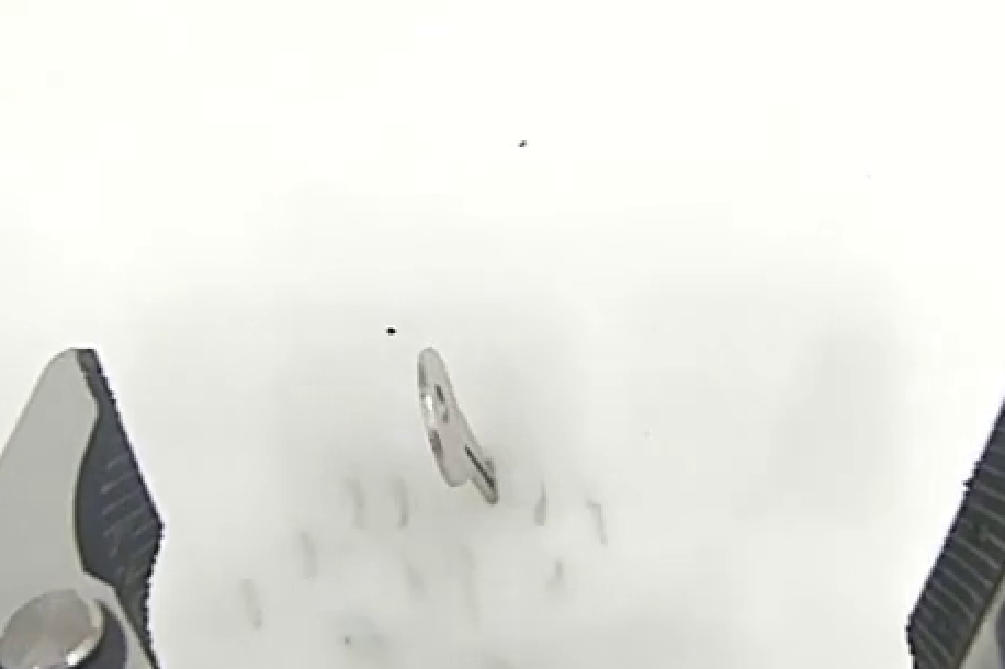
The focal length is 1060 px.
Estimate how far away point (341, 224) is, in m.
0.160
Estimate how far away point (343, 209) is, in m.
0.160
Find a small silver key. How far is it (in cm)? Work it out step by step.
Pixel: (455, 420)
Endpoints: (417, 368), (483, 502)
Size in pixels = √((483 - 417)² + (502 - 368)²) = 149 px
Actual size ≈ 2.2 cm
Depth = focal length · actual size / size in pixels = 1060 · 2.2 / 149 = 15.7 cm
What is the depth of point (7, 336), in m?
0.163
